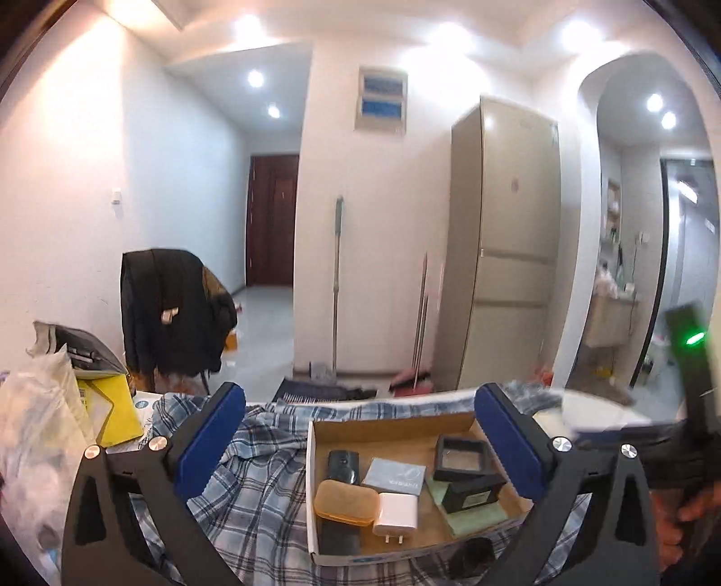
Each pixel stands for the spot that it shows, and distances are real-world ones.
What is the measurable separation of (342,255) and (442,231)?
2.132 feet

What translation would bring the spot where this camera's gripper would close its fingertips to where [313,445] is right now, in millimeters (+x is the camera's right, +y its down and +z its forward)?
(-57, 138, 175)

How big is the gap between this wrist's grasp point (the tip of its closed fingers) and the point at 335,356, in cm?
171.7

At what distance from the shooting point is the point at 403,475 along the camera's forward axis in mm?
267

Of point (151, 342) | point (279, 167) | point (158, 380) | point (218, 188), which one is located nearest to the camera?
point (151, 342)

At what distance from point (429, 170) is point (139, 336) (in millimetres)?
1924

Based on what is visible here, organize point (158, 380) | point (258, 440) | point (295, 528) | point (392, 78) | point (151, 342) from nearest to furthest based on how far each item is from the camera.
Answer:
point (295, 528) → point (258, 440) → point (151, 342) → point (392, 78) → point (158, 380)

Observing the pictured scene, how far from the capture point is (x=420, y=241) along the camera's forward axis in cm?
167.3

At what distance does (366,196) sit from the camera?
1.59m

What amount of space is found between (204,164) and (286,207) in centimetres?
169.4

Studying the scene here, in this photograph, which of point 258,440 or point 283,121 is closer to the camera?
point 258,440

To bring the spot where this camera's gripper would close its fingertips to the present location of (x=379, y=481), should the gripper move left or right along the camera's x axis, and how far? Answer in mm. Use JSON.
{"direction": "right", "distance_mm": 21}

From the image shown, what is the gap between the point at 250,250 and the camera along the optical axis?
415.2 centimetres

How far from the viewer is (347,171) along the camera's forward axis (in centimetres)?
154.8

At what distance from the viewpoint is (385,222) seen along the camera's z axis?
5.361 ft

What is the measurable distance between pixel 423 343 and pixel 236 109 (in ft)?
10.90

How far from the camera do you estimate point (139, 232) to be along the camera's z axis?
154.6 cm

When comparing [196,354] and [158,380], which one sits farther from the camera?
[158,380]

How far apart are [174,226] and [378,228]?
1877 mm

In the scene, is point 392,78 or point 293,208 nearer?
point 392,78

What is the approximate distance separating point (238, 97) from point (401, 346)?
3.01m

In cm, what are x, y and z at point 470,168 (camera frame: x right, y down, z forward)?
(58.5, -72.1, 126.5)

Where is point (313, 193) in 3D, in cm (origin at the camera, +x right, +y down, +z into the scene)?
(-28.0, -66.9, 156.7)

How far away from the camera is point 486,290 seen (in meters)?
1.27

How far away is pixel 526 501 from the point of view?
21.2 centimetres

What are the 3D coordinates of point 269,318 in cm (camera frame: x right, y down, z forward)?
(-101.2, 16.2, 298.8)

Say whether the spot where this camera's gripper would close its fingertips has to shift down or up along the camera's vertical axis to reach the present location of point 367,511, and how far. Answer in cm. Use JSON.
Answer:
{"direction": "down", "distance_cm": 16.2}
